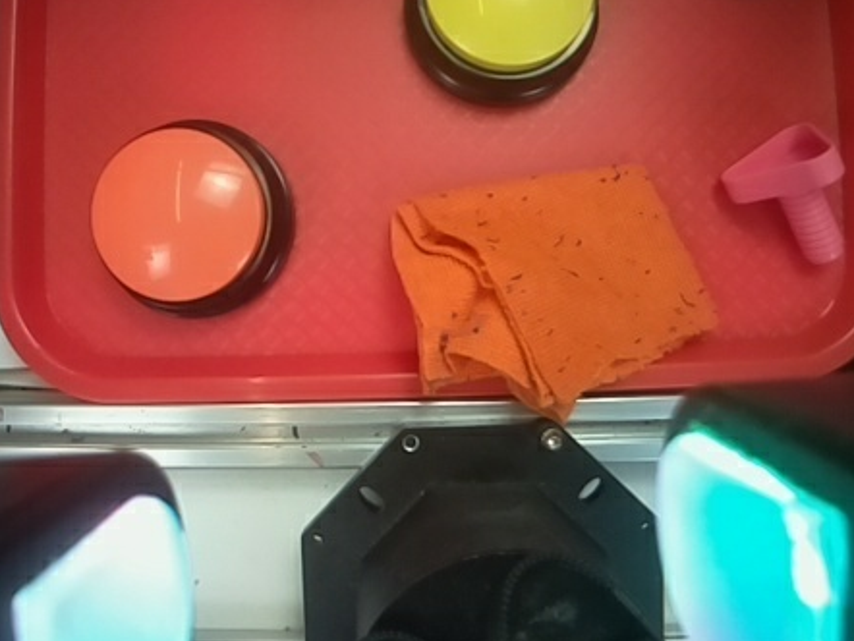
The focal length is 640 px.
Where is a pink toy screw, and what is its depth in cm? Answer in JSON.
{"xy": [789, 172], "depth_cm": 26.5}
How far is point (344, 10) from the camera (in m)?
0.295
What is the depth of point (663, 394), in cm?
28.6
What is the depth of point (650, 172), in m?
0.295
